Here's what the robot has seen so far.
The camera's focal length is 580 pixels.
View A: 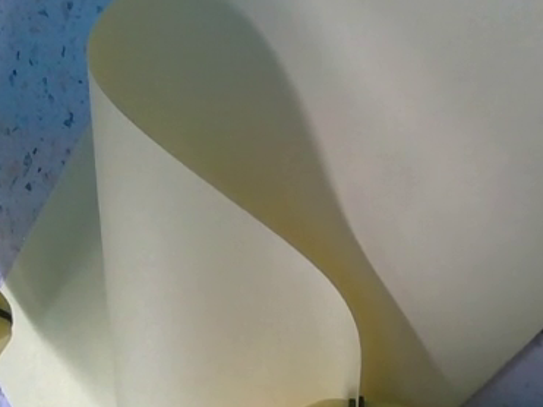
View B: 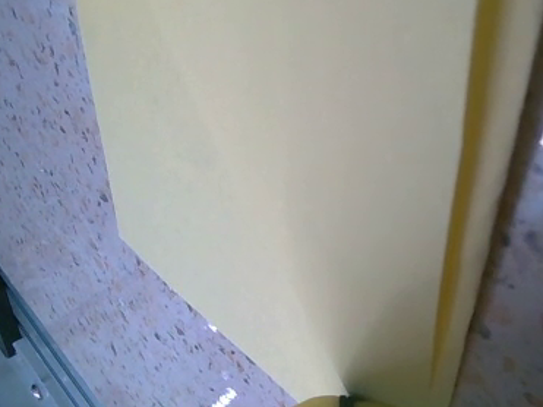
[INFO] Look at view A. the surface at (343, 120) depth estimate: 92 mm
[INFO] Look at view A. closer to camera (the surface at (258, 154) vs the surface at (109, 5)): the surface at (258, 154)
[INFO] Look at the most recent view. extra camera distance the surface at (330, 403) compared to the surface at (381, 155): 20 mm
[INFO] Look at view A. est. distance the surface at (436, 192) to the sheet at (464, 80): 17 mm
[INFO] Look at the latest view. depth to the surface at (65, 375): 291 mm
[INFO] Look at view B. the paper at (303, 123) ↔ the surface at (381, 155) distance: 13 mm
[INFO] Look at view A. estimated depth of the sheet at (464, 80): 81 mm
